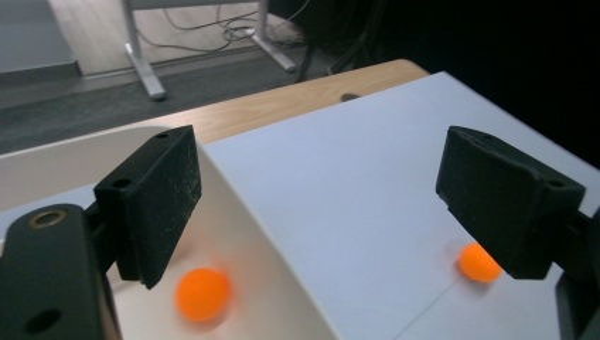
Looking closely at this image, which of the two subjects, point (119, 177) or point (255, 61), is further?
point (255, 61)

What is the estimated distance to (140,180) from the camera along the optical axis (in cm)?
6.9

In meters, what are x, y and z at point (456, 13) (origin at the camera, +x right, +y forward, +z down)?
(0.694, 1.351, -0.695)

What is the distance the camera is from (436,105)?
576mm

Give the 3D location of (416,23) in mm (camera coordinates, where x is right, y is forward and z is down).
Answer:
(577, 1508, -726)

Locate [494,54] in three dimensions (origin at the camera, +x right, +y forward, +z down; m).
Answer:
(0.805, 1.260, -0.479)

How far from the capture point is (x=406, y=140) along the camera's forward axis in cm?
48.1

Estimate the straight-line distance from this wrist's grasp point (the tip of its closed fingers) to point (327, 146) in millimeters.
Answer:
332

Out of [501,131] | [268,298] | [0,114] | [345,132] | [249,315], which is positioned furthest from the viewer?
[0,114]

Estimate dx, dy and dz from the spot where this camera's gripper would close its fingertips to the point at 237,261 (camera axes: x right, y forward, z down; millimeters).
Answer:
(-49, 109, 69)

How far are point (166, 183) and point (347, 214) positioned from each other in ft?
0.98

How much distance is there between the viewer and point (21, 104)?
4.394ft

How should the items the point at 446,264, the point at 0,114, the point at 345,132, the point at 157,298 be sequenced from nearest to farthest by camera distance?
the point at 157,298
the point at 446,264
the point at 345,132
the point at 0,114

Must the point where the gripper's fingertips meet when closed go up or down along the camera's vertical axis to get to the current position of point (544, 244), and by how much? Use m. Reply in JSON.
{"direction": "down", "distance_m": 0.022}

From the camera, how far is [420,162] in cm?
45.0

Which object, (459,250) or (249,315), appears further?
(459,250)

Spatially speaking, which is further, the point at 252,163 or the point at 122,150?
the point at 252,163

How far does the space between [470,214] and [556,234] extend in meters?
0.02

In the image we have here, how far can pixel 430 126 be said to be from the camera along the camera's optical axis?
0.52 meters

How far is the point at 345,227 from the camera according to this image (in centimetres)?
34.8

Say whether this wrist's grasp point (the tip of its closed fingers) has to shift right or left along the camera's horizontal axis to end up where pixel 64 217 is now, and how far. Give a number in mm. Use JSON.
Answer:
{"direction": "left", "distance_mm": 53}

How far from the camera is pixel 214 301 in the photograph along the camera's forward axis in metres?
0.25

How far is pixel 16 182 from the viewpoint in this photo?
0.565ft

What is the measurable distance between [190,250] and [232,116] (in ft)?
0.83

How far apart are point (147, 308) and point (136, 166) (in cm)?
23.4

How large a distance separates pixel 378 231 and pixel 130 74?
67.73 inches

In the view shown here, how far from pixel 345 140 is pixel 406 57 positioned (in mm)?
1376
